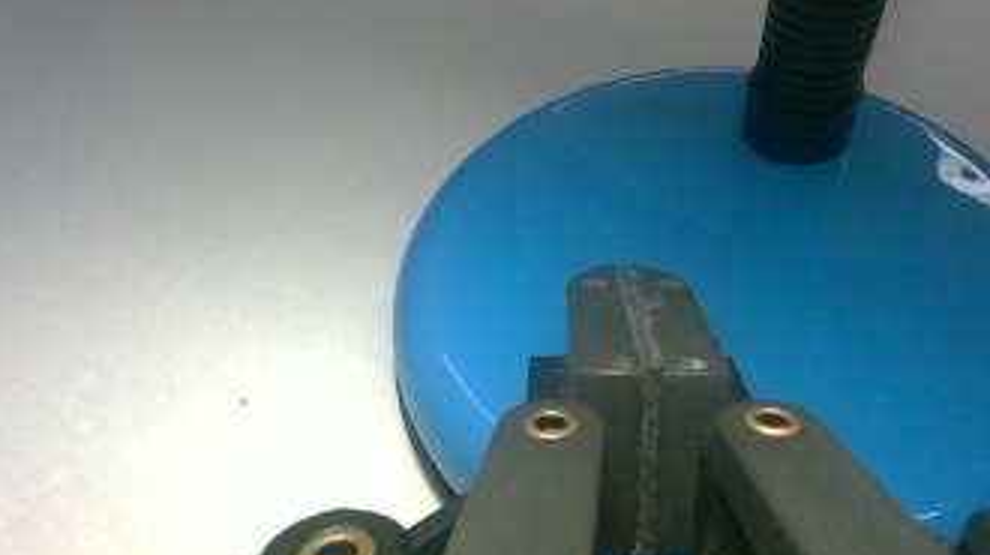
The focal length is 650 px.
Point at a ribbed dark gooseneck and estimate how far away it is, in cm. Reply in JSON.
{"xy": [826, 7], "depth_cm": 12.0}
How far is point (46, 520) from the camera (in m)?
0.13
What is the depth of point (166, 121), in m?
0.21
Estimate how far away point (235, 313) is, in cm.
15.7
